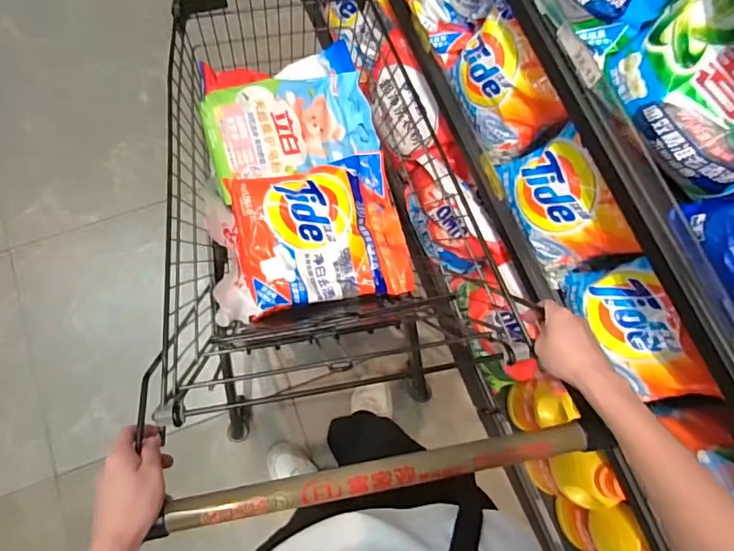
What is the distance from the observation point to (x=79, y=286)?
4.380 feet

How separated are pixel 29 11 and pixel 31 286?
910 millimetres

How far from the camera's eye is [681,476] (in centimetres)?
43.5

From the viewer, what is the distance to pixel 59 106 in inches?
54.51

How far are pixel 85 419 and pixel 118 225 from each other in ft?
1.698

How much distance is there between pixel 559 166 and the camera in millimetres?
818

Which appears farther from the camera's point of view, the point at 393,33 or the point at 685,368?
the point at 393,33

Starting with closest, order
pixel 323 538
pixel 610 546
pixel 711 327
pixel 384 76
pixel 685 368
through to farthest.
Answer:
pixel 323 538, pixel 711 327, pixel 685 368, pixel 610 546, pixel 384 76

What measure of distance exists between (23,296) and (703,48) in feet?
4.985

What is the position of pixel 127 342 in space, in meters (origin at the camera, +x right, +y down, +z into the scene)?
(-0.660, 0.182, 1.361)

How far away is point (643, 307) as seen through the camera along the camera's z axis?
2.739ft

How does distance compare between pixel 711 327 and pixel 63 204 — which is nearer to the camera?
pixel 711 327

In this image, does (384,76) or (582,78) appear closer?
(582,78)

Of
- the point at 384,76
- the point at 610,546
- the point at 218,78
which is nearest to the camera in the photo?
the point at 218,78

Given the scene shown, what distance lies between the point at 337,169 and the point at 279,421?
72.2 centimetres

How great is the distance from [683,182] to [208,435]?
1156 mm

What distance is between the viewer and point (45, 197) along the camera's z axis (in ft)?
4.455

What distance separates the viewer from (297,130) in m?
0.934

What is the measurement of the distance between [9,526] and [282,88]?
1228 mm

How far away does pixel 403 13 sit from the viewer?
3.546 ft

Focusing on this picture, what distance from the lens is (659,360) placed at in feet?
2.703

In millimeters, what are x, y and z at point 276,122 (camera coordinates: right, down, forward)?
(-169, -283, 909)

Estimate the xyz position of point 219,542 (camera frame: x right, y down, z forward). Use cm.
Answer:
(-35.7, 63.3, 124.6)
